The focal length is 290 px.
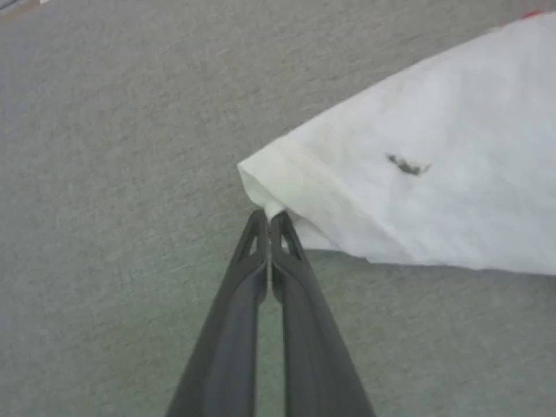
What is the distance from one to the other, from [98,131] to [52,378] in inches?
5.03

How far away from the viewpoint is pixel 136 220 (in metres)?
0.136

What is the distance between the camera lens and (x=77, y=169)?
143mm

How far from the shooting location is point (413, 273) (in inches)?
4.96

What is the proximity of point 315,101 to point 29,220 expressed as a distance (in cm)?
16.3

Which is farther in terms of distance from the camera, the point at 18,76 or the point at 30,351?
the point at 18,76

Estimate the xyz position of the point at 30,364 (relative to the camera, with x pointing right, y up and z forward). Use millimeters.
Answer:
(-124, -79, 131)

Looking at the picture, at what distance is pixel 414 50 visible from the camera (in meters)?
0.141

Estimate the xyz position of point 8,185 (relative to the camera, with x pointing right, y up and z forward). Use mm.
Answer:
(-151, 13, 145)

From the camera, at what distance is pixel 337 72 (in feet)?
0.465

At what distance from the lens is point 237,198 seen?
0.134m

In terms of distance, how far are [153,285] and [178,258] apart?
17 millimetres

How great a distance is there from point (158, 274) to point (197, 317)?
0.090ft

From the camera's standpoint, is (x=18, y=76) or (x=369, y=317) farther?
(x=18, y=76)

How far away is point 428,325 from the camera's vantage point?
0.405 feet

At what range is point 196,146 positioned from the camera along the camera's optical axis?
0.140 meters

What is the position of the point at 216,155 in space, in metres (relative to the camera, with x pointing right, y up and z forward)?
(-0.031, 0.026, 0.138)

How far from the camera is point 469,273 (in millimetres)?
125

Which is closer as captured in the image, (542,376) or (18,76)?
(542,376)

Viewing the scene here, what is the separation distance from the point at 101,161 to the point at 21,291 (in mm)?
80

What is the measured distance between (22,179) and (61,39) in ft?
0.297
